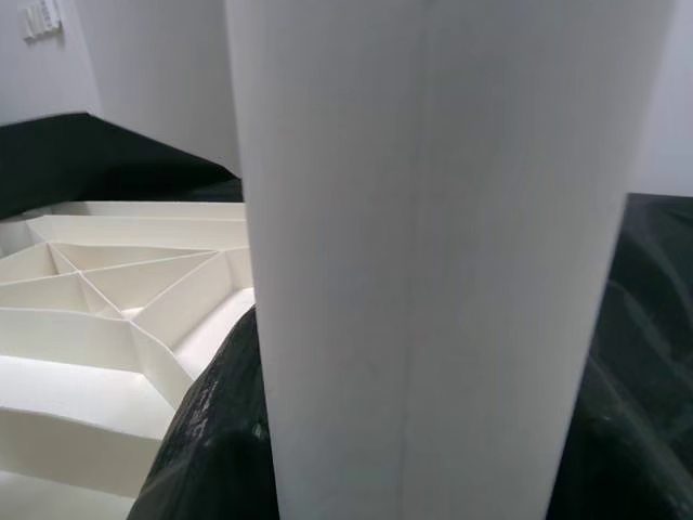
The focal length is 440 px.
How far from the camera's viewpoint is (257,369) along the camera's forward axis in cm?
6.4

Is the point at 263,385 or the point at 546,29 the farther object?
the point at 263,385

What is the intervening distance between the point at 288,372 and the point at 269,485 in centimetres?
1.8

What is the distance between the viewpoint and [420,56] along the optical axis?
4.3cm

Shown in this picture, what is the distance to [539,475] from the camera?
0.187 feet

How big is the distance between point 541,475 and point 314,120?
5.3cm

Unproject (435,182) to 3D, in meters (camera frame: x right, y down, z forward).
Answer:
(0.009, -0.008, 0.047)

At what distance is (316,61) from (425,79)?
12 mm

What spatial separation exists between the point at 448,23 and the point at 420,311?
30 millimetres

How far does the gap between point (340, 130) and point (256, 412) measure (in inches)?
1.50

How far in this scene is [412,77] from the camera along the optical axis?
44 mm

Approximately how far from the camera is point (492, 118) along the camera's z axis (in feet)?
0.145

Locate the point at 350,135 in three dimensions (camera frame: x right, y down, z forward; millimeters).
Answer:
(0, -13, 47)

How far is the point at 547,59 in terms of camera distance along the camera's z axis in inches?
1.68

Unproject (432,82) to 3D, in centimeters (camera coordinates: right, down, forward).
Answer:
(0.9, -1.7, 4.3)

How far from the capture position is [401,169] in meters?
0.047

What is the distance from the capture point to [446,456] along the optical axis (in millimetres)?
54

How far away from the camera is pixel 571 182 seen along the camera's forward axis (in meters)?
0.048

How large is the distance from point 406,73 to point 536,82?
0.043 ft
